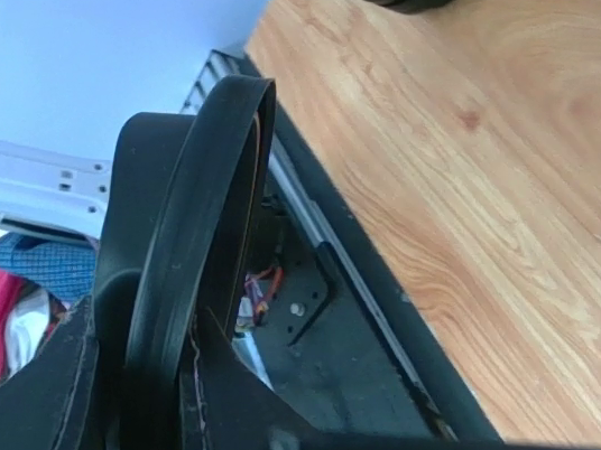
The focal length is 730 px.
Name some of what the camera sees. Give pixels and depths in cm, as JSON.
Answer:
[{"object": "black lid", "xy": [193, 202], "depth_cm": 10.5}]

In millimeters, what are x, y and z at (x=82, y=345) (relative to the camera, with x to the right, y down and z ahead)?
(-33, 19, 107)

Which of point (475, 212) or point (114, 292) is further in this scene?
point (475, 212)

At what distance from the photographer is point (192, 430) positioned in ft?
0.260

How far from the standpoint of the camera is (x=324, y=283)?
59.9cm

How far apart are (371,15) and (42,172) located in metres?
0.310

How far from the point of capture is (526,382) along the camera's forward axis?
0.447 meters

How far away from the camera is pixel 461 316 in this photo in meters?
0.493

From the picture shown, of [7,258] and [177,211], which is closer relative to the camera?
[177,211]

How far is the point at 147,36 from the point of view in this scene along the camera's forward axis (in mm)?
859

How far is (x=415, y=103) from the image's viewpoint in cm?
57.2

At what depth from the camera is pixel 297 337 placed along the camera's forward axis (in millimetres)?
615

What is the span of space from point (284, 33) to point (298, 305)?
11.62 inches

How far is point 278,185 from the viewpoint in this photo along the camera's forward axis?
2.290 ft

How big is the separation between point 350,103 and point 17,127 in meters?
0.484

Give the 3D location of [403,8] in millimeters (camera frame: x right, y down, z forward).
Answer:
(71, -158, 554)

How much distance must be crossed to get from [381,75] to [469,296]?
0.209 metres

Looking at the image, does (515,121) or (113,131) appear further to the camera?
(113,131)
